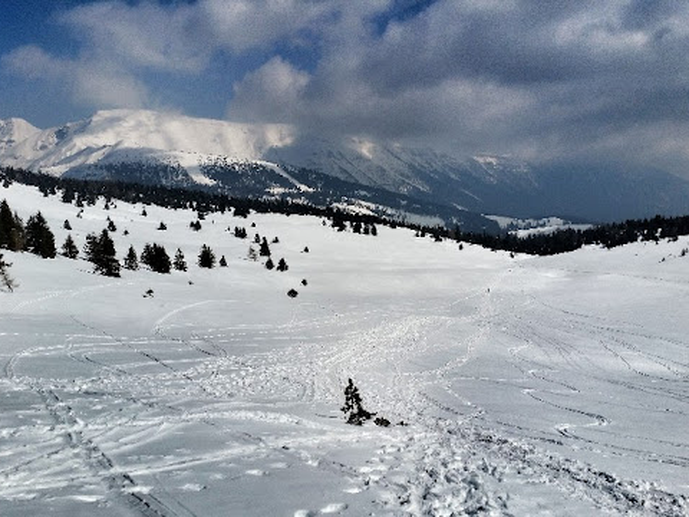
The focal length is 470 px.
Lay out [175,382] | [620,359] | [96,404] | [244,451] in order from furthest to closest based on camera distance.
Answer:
[620,359], [175,382], [96,404], [244,451]

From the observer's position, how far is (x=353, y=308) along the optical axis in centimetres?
5604

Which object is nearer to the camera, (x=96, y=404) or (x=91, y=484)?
(x=91, y=484)

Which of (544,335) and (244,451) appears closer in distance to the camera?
(244,451)

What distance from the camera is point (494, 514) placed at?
9277 mm

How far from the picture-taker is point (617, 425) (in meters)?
16.8

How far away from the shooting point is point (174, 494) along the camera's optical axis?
9.28 metres

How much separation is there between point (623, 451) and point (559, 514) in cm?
608

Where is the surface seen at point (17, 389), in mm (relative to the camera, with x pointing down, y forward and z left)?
(4804, 17795, 11858)

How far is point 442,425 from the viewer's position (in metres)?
16.8

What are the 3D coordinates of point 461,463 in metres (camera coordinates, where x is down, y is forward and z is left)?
(5.51, 12.48, -3.16)

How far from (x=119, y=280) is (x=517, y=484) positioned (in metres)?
60.9

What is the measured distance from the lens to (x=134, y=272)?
7362 centimetres

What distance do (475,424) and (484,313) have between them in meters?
38.2

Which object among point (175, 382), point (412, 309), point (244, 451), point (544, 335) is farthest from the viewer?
point (412, 309)

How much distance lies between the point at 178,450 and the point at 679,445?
15.0m

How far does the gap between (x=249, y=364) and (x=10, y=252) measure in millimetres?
56629

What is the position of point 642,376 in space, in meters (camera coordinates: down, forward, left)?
(6.59, 25.21, -16.53)

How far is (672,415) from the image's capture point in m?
18.1

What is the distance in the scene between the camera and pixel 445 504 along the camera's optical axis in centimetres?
970

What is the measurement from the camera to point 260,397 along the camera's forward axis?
19643 mm

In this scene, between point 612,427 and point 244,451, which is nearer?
point 244,451

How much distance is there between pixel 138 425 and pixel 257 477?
17.7 ft
